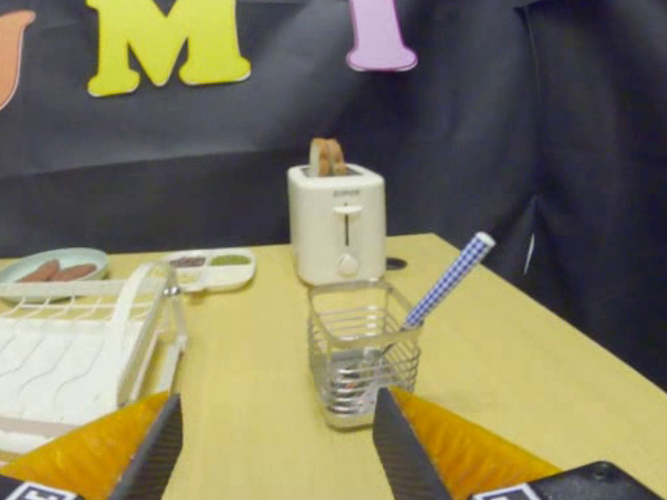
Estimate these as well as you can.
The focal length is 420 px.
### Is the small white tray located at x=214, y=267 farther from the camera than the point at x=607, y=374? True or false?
true

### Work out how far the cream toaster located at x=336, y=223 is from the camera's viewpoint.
54.1 centimeters

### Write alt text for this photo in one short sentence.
A robot gripper faces a table with a toaster, a wire basket and a white dish rack.

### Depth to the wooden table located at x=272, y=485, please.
24.3 centimeters

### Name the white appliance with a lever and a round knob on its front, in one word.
Toaster

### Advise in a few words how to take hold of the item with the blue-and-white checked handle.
Grip the handle's raised end

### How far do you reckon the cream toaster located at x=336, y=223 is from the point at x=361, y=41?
55.5 centimeters

